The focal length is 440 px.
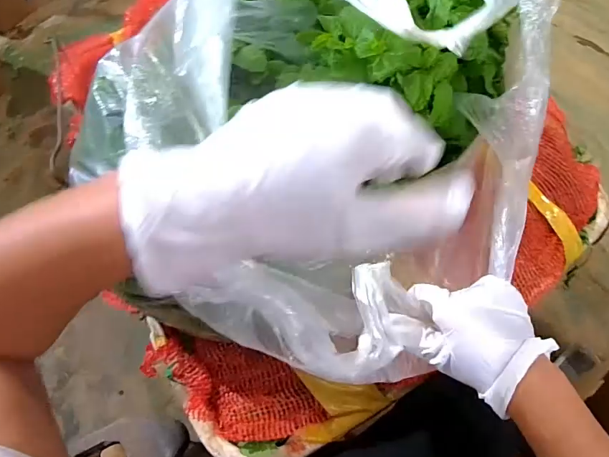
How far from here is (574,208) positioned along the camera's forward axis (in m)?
0.503

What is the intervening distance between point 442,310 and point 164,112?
0.250 m

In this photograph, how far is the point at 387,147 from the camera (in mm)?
182

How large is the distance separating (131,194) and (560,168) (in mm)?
535

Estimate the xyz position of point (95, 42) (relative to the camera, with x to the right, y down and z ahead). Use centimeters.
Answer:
(-48.5, -40.7, 85.2)

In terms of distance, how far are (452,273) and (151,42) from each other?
34.6 centimetres

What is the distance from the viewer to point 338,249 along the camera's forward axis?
0.595 ft

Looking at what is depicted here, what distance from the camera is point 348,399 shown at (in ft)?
1.493

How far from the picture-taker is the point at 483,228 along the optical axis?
403mm

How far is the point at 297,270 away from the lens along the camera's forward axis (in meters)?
0.337

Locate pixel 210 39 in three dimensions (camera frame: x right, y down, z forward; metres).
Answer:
(-0.085, -0.162, 0.352)

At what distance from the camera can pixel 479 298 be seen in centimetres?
30.7

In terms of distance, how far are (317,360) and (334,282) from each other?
0.288 ft

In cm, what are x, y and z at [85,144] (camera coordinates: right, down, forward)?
(-19.4, -7.0, 34.9)

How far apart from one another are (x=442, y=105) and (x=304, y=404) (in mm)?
340

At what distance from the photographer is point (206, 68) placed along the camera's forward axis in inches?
13.42

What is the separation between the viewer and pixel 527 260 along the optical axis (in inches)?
18.14

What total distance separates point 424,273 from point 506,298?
96mm
